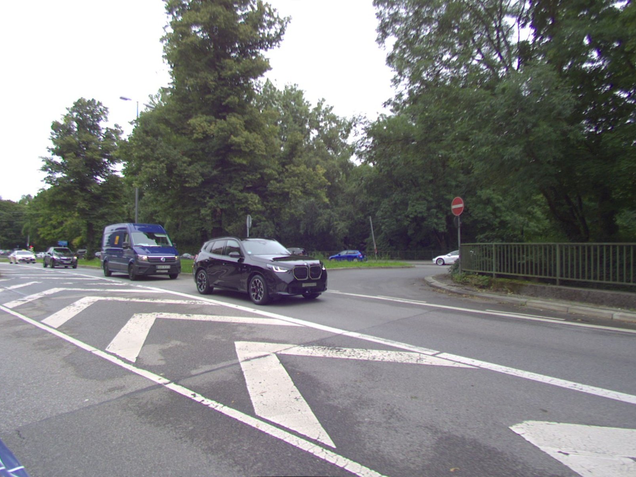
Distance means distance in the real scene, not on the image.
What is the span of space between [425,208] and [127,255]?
31.3 metres

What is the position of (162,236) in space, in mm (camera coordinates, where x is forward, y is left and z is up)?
(18617, 7432, 73)

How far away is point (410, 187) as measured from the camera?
4773 centimetres

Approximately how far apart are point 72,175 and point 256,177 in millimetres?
23437

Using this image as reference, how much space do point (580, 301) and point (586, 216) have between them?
382 inches

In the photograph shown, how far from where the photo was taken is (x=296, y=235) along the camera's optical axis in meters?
56.2

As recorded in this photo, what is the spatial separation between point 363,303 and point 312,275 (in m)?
1.47

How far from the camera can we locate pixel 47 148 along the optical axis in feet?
124

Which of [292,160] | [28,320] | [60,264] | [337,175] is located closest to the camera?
[28,320]

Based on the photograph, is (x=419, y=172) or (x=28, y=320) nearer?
(x=28, y=320)

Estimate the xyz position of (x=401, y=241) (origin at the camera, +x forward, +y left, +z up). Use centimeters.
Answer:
(5105, -1061, -34)

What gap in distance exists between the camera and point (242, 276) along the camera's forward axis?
10161 millimetres

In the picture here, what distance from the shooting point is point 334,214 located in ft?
172

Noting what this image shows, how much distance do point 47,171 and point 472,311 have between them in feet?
134

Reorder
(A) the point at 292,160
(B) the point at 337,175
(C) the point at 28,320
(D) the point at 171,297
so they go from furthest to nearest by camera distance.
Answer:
(B) the point at 337,175
(A) the point at 292,160
(D) the point at 171,297
(C) the point at 28,320

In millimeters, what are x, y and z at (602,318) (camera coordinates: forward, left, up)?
(8041, -5548, -1523)

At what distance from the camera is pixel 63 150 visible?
36281 mm

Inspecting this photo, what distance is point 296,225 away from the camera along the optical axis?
193 ft

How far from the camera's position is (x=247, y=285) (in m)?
9.72

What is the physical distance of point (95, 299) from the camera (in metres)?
10.9

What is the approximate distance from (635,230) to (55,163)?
44.7 metres

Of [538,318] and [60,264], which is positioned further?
[60,264]
